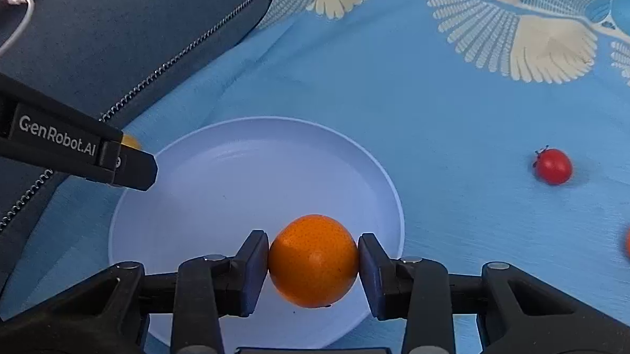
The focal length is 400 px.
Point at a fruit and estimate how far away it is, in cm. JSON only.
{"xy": [313, 257], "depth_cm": 12.1}
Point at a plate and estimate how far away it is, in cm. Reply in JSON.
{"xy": [228, 179], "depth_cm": 28.2}
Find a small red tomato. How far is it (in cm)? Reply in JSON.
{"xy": [553, 167], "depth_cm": 27.3}
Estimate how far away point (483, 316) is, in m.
0.08
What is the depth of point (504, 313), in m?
0.07
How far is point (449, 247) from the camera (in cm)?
24.7
